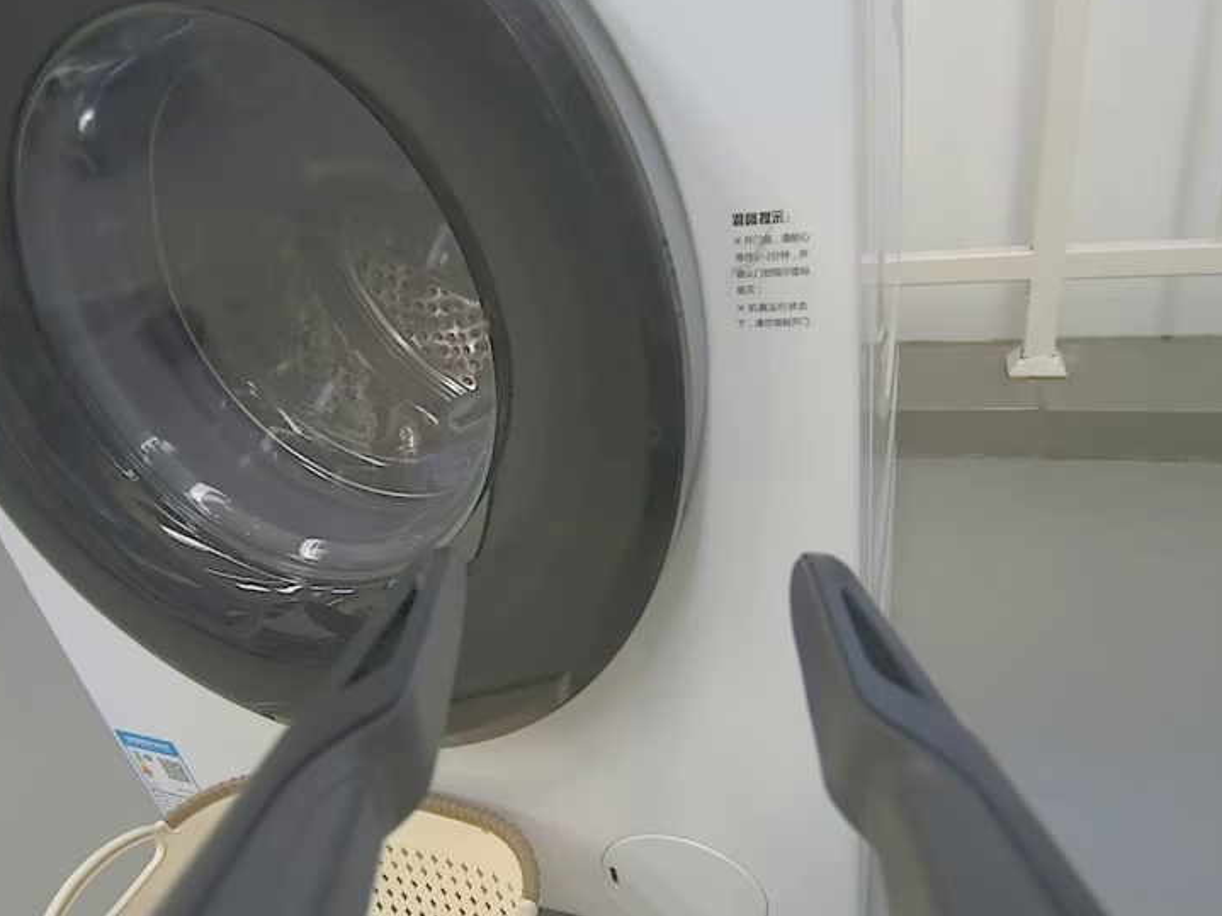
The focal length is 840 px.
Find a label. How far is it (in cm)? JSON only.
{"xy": [774, 247], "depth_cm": 31.9}
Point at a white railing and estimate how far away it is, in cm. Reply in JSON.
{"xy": [1037, 264], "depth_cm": 107.4}
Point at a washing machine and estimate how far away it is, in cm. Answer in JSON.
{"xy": [335, 131], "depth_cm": 37.7}
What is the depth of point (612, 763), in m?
0.484
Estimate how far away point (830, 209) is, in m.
0.306
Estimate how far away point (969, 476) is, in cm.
109.2
